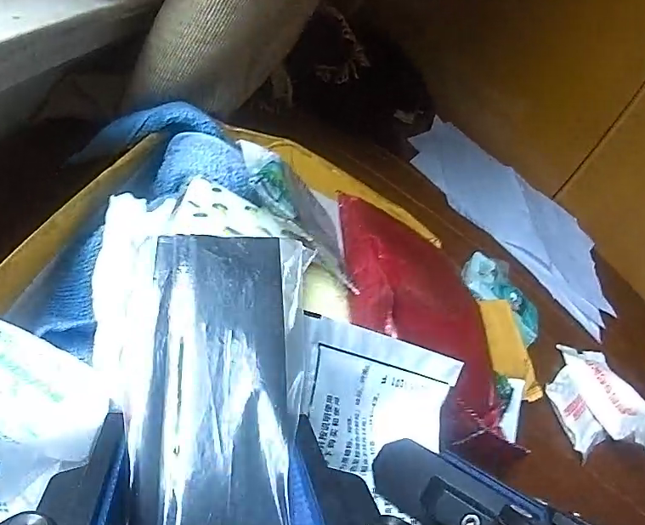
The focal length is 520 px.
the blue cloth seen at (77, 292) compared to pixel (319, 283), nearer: blue cloth seen at (77, 292)
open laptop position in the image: open laptop not visible
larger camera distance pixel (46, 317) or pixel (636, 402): pixel (636, 402)
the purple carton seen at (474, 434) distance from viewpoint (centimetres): purple carton not visible
